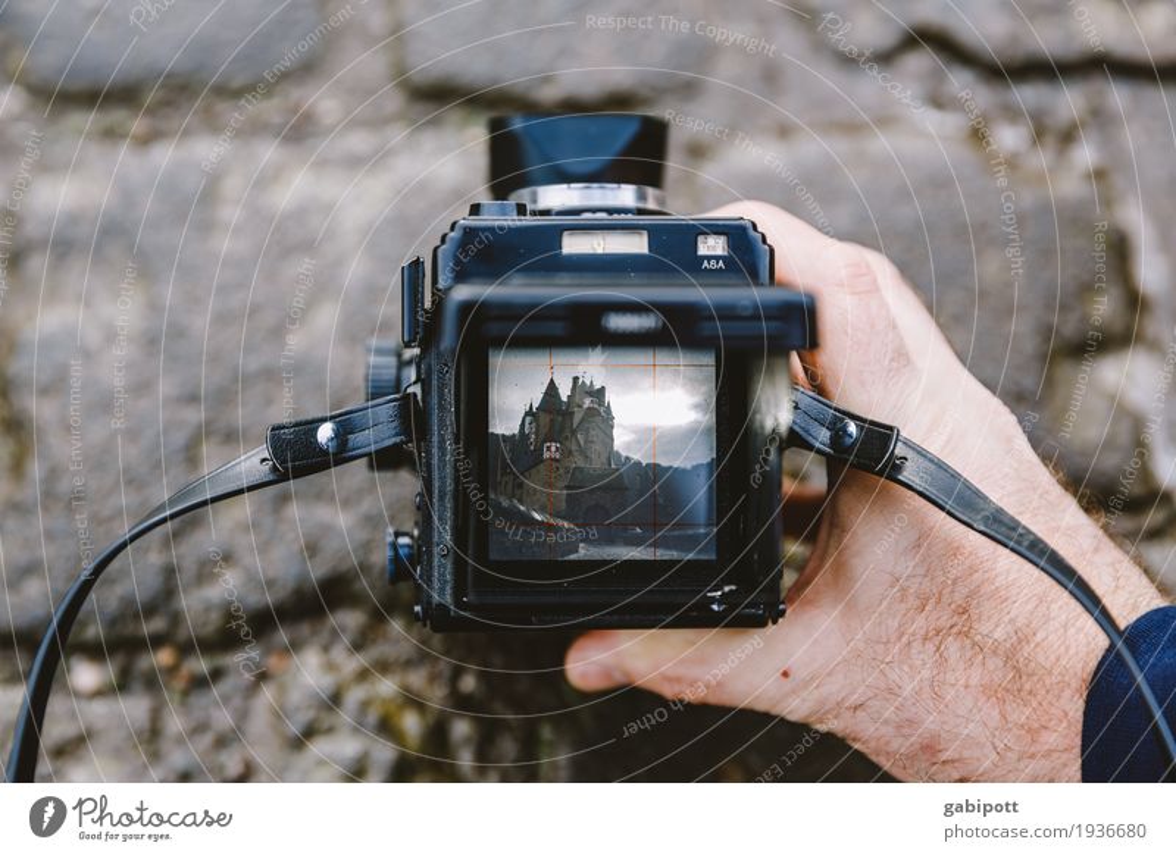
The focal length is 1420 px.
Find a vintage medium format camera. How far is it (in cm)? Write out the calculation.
Pixel: (593, 397)
Opposite edges: (584, 115), (597, 626)
Apparent size = √((597 − 584)² + (626 − 115)²) = 511 px
True size ≈ 14.0 cm
Depth = focal length × true size / apparent size = 1420 × 14.0 / 511 = 38.9 cm
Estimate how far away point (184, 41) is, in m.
0.540
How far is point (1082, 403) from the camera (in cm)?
54.9
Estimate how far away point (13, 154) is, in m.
0.538
